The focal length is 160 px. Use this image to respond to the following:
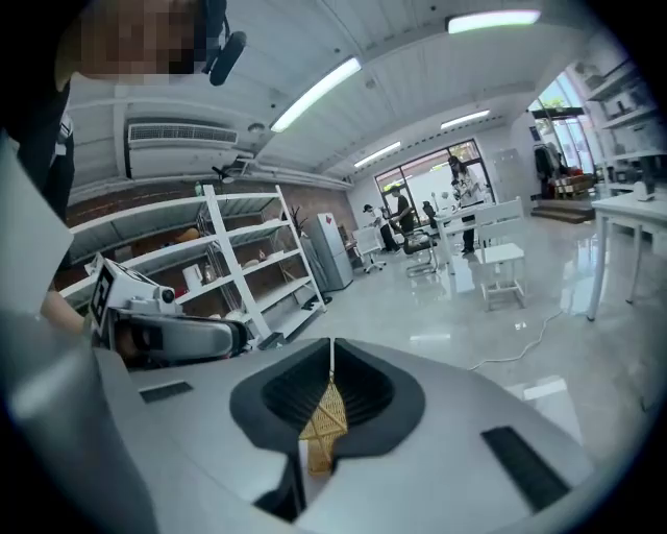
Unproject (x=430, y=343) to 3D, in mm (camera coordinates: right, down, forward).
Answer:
(740, 626, 1022)

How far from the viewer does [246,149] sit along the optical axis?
2030 mm

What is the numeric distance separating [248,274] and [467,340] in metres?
2.569

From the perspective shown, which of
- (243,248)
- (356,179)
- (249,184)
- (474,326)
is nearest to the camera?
(474,326)

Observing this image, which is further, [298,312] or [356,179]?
[356,179]

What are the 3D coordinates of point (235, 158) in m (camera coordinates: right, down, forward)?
(-1.368, -1.432, 1.690)

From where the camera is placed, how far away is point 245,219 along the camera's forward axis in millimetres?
2181

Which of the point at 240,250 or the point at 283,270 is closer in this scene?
the point at 240,250

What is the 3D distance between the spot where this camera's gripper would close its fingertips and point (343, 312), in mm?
2114

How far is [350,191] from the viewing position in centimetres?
500.5

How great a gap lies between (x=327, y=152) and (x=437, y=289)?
11.309 feet

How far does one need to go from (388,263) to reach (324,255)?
163.6 cm

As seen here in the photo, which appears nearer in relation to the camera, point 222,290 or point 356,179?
point 222,290

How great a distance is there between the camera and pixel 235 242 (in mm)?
1903

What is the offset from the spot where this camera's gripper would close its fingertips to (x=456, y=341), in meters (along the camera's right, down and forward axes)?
(0.901, 0.526, 0.801)

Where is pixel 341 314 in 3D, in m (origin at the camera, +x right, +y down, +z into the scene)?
(0.084, 0.705, 2.068)

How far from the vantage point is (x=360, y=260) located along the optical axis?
4.280m

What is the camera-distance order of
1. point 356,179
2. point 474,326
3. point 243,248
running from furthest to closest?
point 356,179 > point 243,248 > point 474,326

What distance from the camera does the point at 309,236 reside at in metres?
2.926

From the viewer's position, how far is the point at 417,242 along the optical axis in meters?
2.232

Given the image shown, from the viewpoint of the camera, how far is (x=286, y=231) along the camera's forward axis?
2.891 meters

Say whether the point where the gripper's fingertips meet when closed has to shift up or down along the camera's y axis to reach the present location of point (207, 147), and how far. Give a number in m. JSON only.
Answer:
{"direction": "up", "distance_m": 1.426}

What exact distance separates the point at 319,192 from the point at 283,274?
8.573 ft

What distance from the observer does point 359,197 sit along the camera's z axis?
497.2 cm

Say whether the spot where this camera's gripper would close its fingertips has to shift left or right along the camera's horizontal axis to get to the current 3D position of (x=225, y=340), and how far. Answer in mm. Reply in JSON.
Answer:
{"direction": "left", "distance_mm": 76}

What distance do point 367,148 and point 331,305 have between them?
12.055 feet

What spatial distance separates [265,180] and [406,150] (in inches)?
157.26
